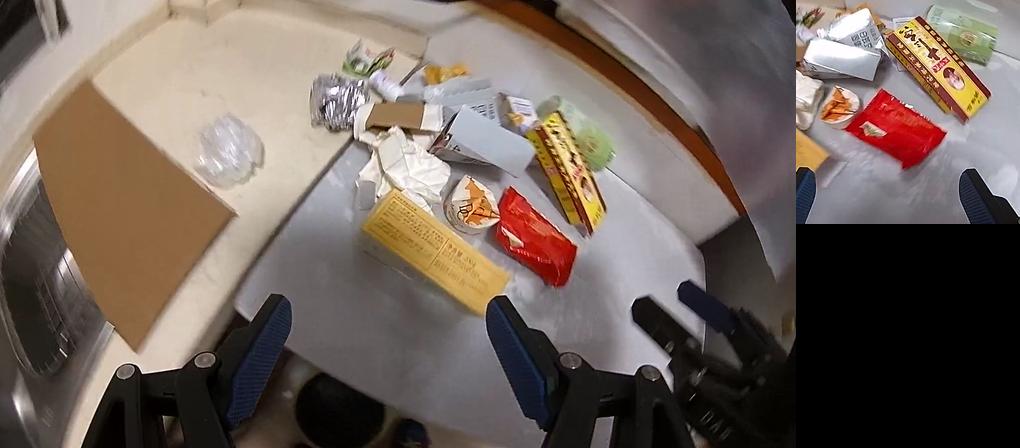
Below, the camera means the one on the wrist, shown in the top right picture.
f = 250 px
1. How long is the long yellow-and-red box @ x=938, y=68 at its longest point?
about 15cm
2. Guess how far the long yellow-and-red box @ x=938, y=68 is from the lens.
about 31cm
